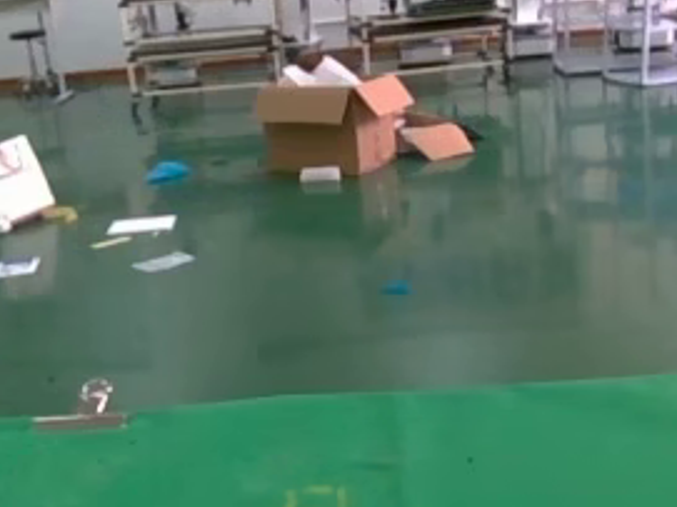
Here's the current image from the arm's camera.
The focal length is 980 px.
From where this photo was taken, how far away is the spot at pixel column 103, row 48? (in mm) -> around 6596 millimetres
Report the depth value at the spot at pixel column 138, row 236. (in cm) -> around 387.1 centimetres
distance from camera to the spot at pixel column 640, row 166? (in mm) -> around 4406 millimetres
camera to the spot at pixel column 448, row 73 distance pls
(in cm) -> around 683.1 centimetres
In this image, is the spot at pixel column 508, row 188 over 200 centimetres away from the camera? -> yes
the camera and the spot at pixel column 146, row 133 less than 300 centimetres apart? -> no
